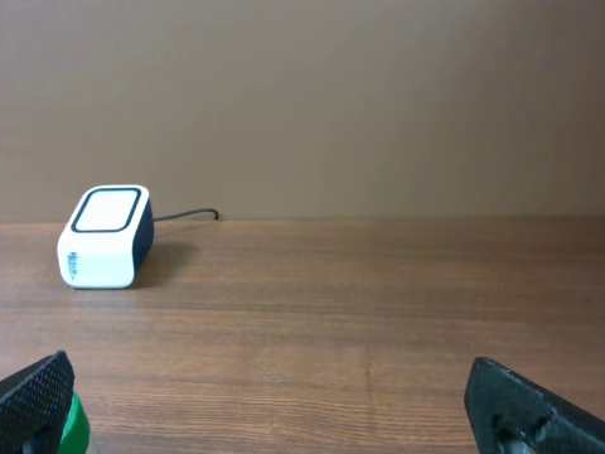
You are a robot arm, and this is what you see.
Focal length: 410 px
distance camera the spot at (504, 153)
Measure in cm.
61.2 cm or so.
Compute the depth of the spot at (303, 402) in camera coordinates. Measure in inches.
Somewhere near 12.7 in.
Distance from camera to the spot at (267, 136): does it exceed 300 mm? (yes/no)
yes
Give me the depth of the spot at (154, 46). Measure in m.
It's about 0.532 m away.
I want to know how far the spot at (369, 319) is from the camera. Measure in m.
It's 0.419 m away.
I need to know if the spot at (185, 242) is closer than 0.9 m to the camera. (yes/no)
yes
